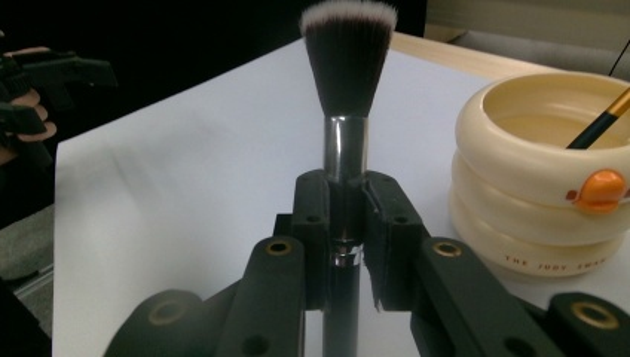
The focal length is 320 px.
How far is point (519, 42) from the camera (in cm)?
157.2
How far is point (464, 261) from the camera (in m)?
0.065
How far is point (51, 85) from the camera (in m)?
0.319
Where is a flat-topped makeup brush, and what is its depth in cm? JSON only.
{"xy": [346, 27], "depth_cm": 7.7}
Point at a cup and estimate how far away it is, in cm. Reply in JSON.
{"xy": [538, 195], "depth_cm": 16.4}
